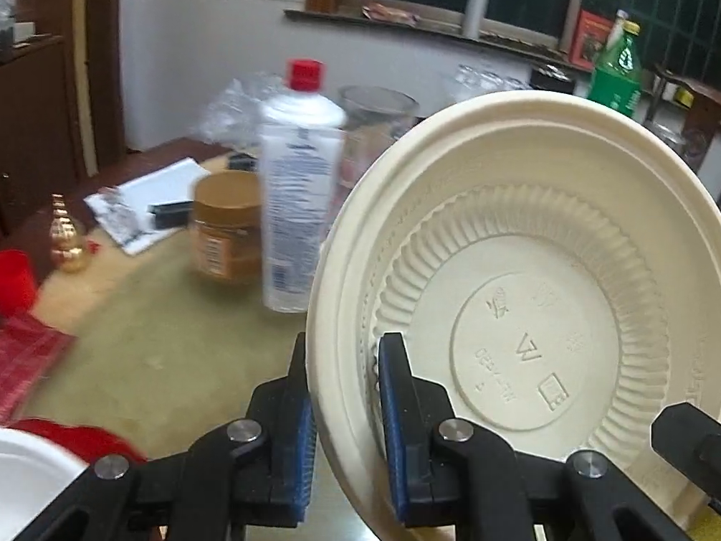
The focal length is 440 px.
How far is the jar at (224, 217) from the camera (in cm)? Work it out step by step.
Actual span: about 9.6 cm
Endpoints: (224, 171), (225, 282)
Span in the image = sqrt((225 - 224)^2 + (282 - 171)^2) = 111 px
Depth = focal length * actual span / span in the image = 440 * 9.6 / 111 = 38.1 cm
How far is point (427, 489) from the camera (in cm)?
6.6
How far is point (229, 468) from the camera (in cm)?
6.8
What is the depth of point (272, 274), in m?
0.347
